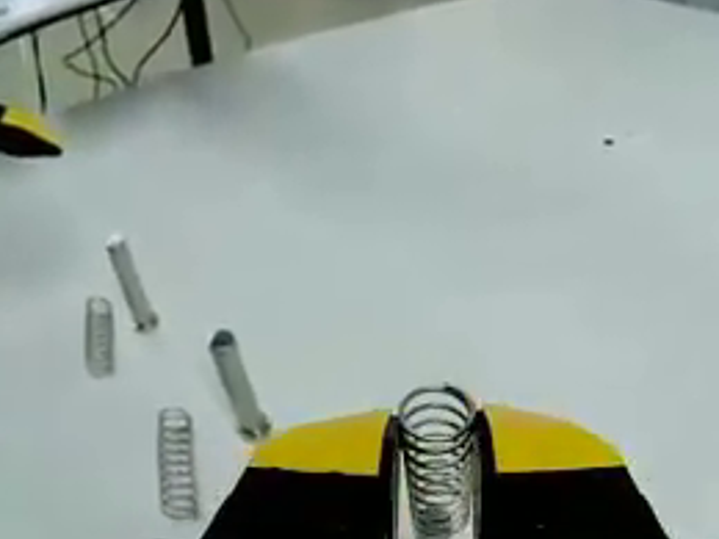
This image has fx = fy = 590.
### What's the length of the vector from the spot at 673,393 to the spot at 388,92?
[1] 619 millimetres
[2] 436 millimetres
[2] 436 millimetres

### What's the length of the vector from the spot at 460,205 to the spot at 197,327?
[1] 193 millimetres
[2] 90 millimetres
[1] 193 millimetres

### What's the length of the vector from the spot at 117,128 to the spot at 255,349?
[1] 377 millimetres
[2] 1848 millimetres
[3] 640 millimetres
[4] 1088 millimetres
[1] 377 millimetres

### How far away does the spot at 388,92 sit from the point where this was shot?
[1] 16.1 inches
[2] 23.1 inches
[2] 23.1 inches

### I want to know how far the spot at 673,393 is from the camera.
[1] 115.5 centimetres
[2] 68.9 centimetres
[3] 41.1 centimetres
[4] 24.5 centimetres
[4] 24.5 centimetres

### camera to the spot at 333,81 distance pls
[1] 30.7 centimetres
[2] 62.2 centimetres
[2] 62.2 centimetres

